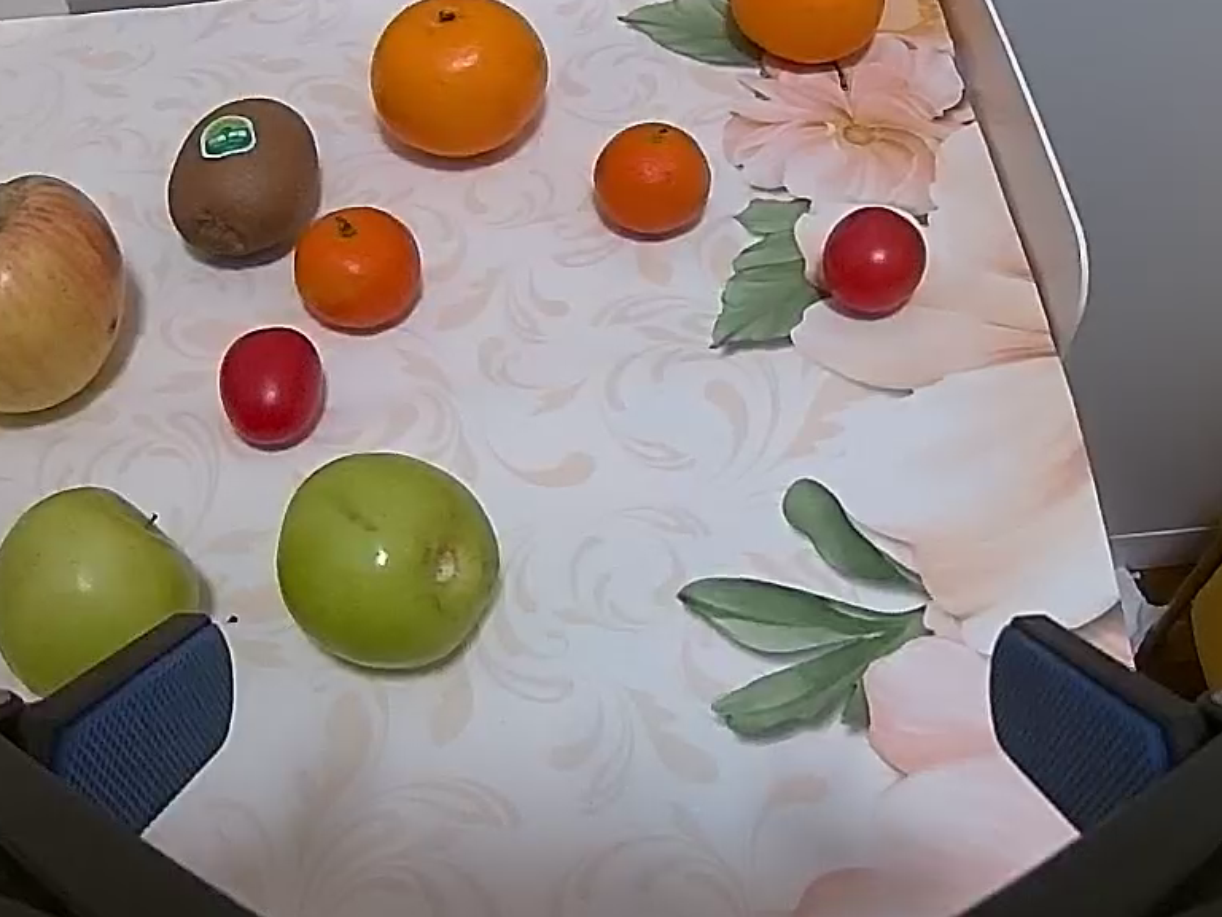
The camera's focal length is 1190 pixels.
**The arm sets a ruler down so it separates the kiwi at pixel (242, 180) from the yellow-red apple at pixel (11, 295). Which side of the ruler is the kiwi at pixel (242, 180) on in the image, right or left?**
Right.

**Suppose the image were accidentally flipped horizontally. Would the yellow-red apple at pixel (11, 295) then show up to the left or right of the kiwi at pixel (242, 180)?**
Right.

